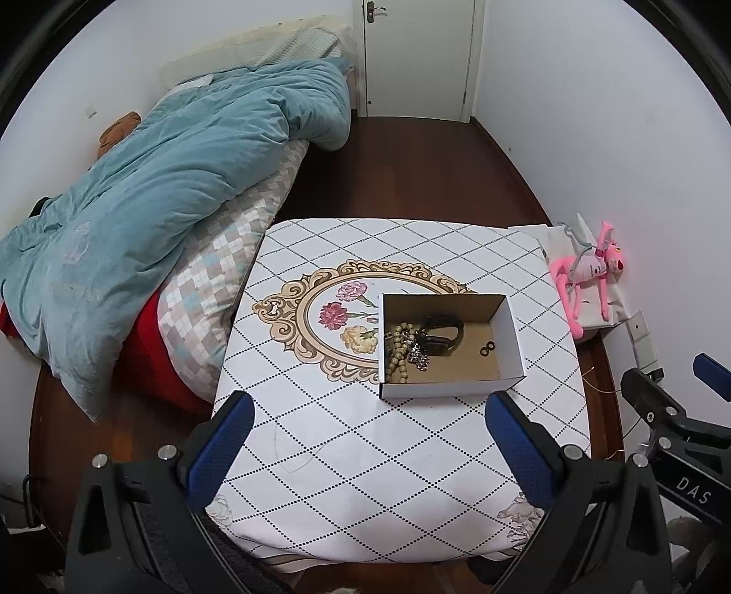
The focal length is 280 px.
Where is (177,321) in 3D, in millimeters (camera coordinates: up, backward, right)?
(-18, -385, -315)

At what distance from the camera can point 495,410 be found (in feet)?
0.33

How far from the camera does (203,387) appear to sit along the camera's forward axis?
43.0 cm

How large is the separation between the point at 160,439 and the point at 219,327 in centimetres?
69.2

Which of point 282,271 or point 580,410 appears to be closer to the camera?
point 580,410

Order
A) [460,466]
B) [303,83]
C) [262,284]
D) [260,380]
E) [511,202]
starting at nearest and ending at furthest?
[460,466]
[260,380]
[262,284]
[303,83]
[511,202]

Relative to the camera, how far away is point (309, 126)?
0.74m

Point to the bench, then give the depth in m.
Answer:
[346, 479], 0.302 m

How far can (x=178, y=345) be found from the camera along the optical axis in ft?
1.27

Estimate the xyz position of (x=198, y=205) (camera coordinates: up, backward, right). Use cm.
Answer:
(19.1, -41.8, -30.9)

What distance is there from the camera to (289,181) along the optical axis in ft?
2.25

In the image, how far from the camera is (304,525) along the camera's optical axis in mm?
268

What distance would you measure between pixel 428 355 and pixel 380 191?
3.738 feet

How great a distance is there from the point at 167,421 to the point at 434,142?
6.983 feet

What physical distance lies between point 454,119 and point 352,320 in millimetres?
2317

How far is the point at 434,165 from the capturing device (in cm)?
146.3

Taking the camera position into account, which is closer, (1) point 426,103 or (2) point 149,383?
(2) point 149,383

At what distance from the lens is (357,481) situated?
30.1cm
